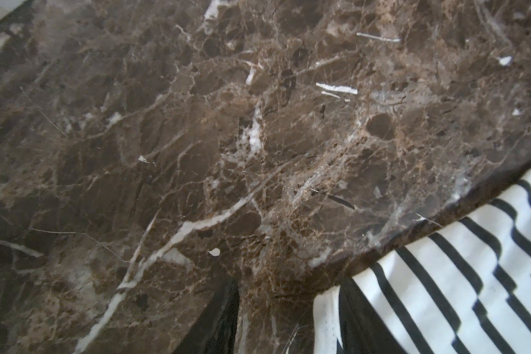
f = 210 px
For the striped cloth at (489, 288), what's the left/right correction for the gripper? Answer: Right: 10.6 cm
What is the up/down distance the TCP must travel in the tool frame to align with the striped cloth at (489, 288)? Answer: Down: 1.6 cm
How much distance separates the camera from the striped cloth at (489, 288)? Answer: 11.2 cm
